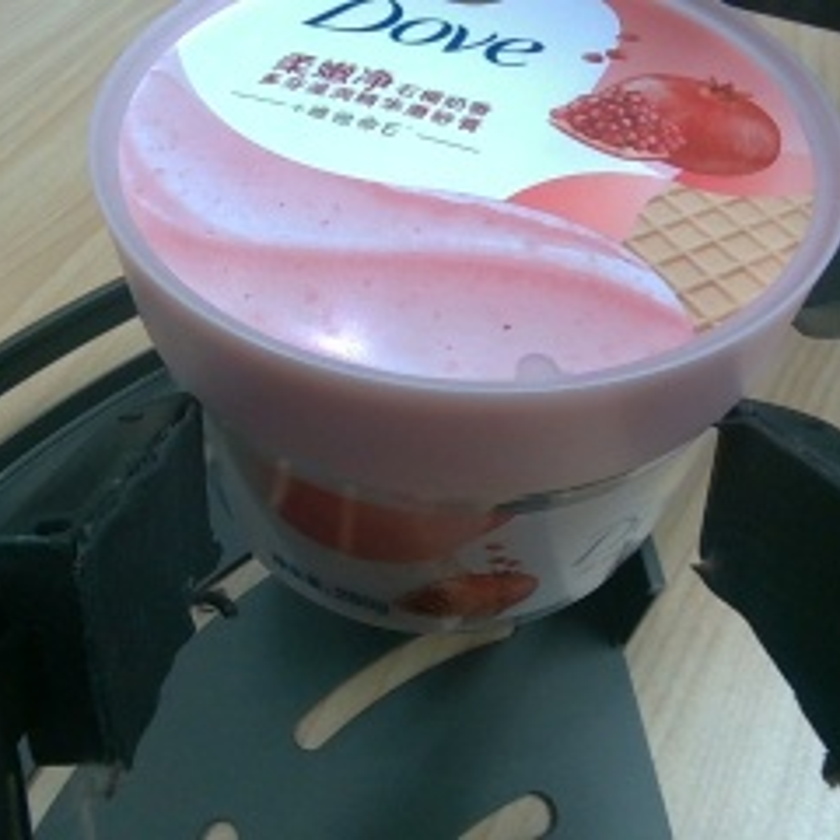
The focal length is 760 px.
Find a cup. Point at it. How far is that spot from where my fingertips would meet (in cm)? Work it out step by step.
Where the fingertips would meet: at (453, 471), depth ≈ 11.4 cm
Cup: at (477, 215), depth ≈ 7.7 cm
Ahead = object depth − fingertip depth = 7.7 − 11.4 = -3.7 cm
Right of the fingertips ≈ -0.1 cm
Down from the fingertips ≈ -2.8 cm
Straight-line distance = √(ahead² + right² + down²) = √((-3.7)² + (-0.1)² + (-2.8)²) = 4.6 cm
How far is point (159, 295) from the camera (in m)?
0.074
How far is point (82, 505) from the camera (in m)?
0.071
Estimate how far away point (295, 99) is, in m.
0.086
